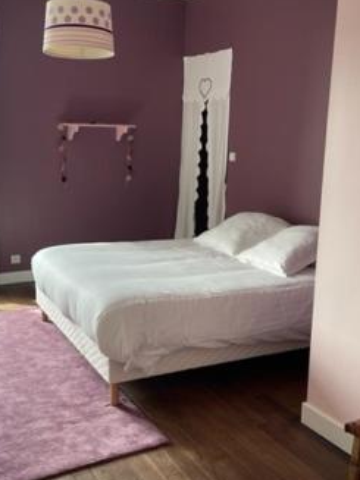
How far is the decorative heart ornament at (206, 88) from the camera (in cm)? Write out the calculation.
Edges: (205, 77), (204, 100)
True span ≈ 22.8 cm
Apparent span = √((205 - 204)² + (100 - 77)²) = 23 px
Focal length ≈ 540 px
Distance = focal length × true span / apparent span = 540 × 22.8 / 23 = 535.3 cm
